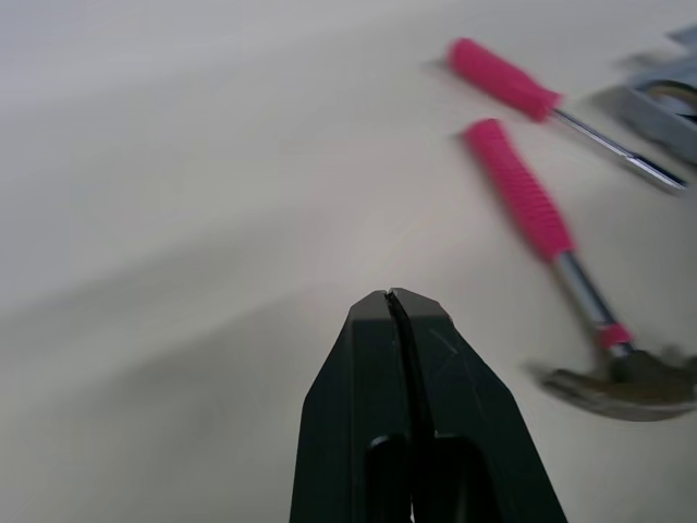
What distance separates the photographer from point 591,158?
25.0cm

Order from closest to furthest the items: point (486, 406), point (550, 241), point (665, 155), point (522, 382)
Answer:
point (486, 406), point (522, 382), point (550, 241), point (665, 155)

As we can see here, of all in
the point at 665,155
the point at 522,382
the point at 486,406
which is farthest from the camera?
the point at 665,155

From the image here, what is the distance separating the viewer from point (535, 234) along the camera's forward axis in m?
0.20

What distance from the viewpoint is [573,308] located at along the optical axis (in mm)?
186

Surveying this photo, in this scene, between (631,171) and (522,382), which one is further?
(631,171)

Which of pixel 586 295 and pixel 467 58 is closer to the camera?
pixel 586 295

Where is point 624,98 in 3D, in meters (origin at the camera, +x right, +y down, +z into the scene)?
(0.182, -0.110, 0.285)

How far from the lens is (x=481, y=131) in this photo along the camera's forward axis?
0.24m

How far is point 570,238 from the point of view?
7.98 inches

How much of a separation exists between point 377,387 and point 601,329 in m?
0.15

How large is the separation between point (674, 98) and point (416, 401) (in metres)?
0.31

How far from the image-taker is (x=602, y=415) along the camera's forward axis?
157 mm

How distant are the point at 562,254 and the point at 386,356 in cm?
15.9

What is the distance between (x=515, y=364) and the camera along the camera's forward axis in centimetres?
16.8

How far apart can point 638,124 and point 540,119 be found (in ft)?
0.22

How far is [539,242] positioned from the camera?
0.20 meters

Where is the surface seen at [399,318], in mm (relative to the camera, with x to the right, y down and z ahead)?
(9, 10, 79)

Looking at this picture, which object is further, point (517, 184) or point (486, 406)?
point (517, 184)

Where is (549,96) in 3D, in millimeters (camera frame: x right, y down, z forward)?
(124, -105, 270)

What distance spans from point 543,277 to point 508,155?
73 millimetres

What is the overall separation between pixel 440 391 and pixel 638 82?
31.4 centimetres

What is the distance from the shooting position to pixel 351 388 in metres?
0.06
